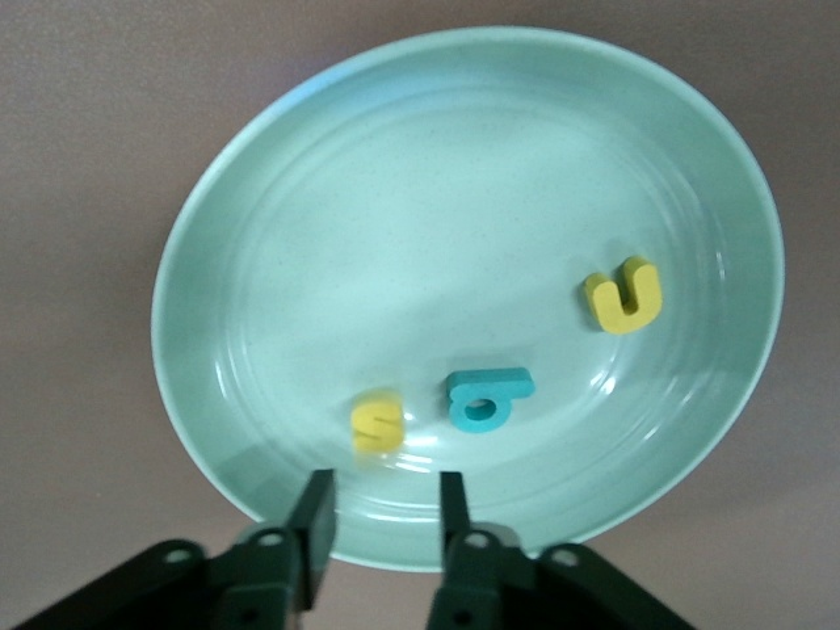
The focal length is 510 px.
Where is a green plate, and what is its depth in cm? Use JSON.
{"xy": [264, 159], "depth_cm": 13.5}
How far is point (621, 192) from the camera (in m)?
0.162
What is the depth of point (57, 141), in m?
0.143
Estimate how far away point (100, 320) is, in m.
0.171
